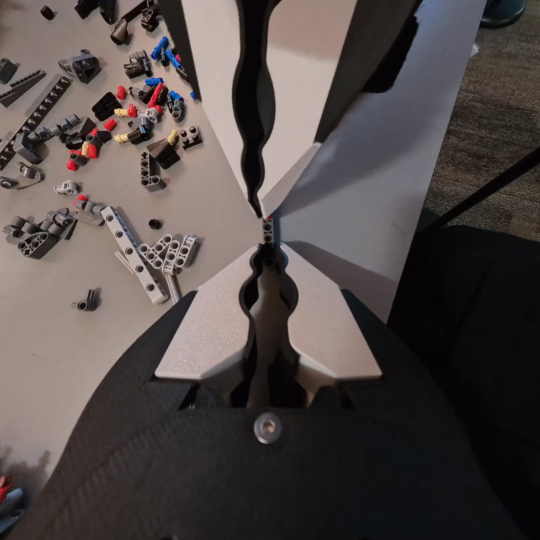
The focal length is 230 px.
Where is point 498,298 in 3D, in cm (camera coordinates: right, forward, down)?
(23.1, 22.8, 2.8)

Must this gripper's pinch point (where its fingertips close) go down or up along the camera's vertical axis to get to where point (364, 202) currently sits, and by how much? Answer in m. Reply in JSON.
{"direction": "up", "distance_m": 0.031}

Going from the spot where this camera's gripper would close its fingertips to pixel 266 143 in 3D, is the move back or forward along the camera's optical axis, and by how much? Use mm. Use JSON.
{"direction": "back", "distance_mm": 53}

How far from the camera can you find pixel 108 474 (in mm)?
43

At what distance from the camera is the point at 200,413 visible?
0.169 ft

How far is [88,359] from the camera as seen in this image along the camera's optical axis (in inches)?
5.99

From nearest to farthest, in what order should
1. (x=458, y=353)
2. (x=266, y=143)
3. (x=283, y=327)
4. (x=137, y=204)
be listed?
(x=266, y=143), (x=283, y=327), (x=137, y=204), (x=458, y=353)

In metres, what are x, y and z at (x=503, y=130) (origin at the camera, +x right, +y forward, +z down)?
(0.963, 0.935, -0.577)

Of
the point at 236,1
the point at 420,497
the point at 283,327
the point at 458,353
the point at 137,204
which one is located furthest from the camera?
the point at 458,353

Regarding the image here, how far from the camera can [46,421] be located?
14.6 cm

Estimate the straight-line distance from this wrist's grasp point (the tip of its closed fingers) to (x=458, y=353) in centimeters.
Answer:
21.9

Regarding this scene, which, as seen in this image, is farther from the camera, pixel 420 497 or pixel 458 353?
pixel 458 353

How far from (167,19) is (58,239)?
170mm

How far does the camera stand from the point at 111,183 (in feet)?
0.596

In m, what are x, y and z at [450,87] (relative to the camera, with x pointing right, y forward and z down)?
(0.131, 0.165, -0.133)

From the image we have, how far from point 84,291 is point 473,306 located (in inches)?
13.82

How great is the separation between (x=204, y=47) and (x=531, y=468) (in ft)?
1.105

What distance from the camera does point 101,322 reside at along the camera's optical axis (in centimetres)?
15.7

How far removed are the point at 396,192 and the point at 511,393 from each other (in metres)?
0.203

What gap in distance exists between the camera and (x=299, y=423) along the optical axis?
0.050 meters

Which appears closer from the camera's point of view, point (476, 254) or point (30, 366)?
point (30, 366)

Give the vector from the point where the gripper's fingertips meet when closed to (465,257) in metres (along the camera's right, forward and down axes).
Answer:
(0.225, 0.108, 0.001)

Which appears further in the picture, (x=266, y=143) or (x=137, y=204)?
(x=137, y=204)

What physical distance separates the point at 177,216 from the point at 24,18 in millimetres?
308

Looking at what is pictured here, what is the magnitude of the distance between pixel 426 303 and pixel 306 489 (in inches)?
10.64

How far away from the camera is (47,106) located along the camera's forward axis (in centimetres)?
20.5

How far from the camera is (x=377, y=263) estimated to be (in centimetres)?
14.4
